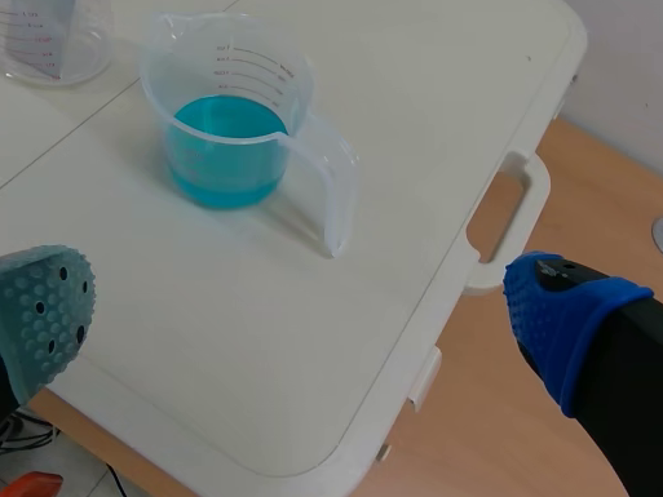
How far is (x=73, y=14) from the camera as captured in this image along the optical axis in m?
0.308

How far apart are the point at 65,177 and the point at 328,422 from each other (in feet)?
0.732

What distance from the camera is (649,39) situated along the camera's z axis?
24.81 inches

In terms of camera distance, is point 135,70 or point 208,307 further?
point 135,70

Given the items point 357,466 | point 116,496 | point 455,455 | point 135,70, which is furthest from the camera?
point 116,496

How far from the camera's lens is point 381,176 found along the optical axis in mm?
370

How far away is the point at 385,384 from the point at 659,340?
0.774ft

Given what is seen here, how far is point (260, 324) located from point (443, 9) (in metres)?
0.351

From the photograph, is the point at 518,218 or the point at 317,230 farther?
the point at 518,218

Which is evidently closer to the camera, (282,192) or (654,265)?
(282,192)

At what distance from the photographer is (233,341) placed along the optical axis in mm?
294

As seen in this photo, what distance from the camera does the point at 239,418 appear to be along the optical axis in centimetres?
27.5

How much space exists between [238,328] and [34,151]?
0.579ft

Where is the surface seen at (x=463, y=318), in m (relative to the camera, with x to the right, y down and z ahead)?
(0.152, 0.081, 0.579)

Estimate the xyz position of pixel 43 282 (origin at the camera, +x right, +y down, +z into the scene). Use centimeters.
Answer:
(-5.2, 0.6, 9.3)

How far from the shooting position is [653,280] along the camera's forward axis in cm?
67.6

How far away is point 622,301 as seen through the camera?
0.271ft

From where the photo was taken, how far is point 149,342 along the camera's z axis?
0.285m

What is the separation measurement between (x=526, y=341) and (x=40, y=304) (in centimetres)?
9.5

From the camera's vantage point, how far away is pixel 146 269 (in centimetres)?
30.5

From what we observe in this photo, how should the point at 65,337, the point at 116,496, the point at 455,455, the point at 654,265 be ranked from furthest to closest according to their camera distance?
1. the point at 116,496
2. the point at 654,265
3. the point at 455,455
4. the point at 65,337

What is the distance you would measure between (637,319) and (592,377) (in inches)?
0.60

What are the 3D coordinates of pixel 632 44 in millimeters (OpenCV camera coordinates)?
(394, -267, 647)
